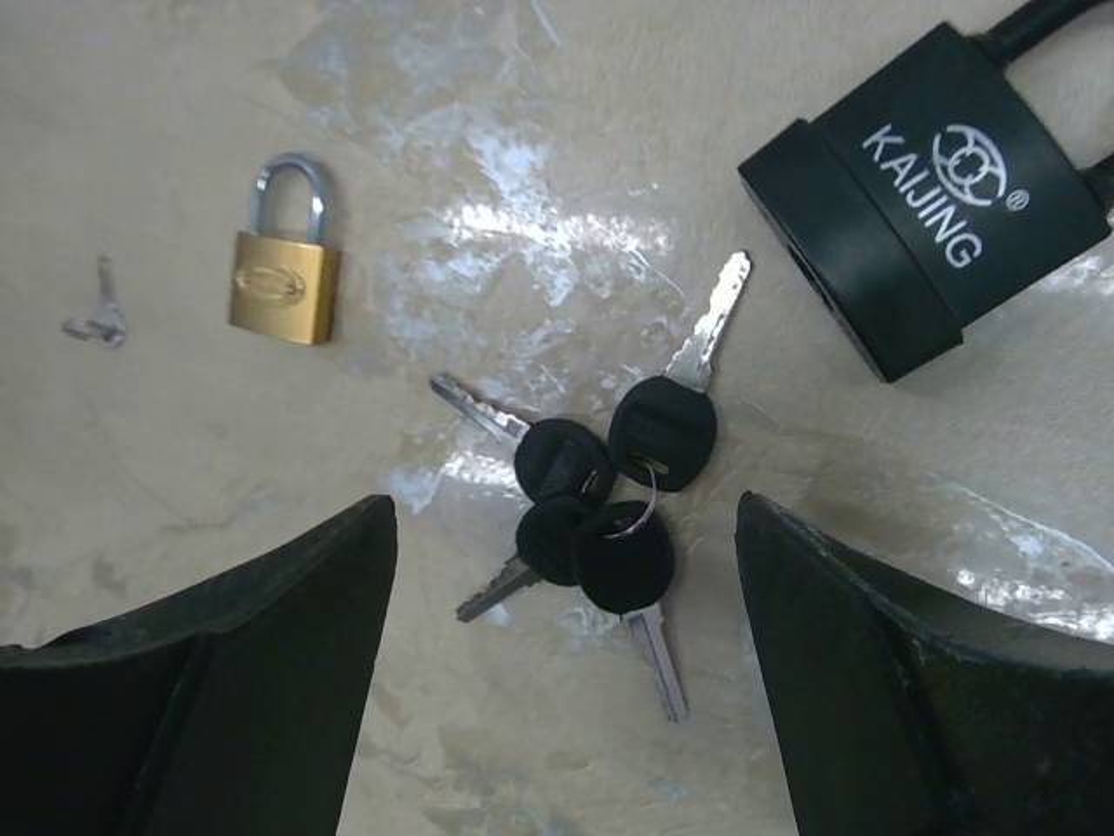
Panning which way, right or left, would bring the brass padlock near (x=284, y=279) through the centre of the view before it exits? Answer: left
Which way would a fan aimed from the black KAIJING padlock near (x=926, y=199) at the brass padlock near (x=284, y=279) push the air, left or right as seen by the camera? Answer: left
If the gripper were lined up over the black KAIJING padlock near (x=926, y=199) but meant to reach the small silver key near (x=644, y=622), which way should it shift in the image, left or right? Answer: left
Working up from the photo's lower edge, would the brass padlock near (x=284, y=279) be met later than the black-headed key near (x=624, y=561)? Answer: yes
